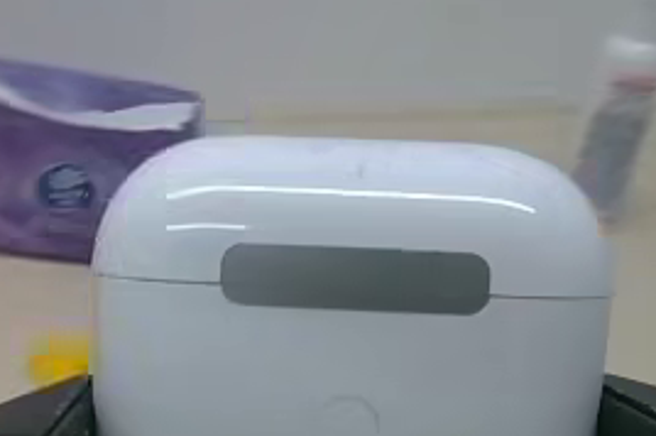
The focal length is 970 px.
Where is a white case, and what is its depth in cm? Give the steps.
Position in the image: (348, 356)
Endpoints: (90, 346), (604, 366)
Span in pixels = sqrt((604 - 90)^2 + (366 - 346)^2) = 514 px
Real span: about 5.0 cm
Distance = focal length * real span / span in pixels = 970 * 5.0 / 514 = 9.4 cm
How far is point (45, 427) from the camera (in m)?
0.087
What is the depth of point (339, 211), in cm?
9.1
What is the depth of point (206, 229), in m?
0.093
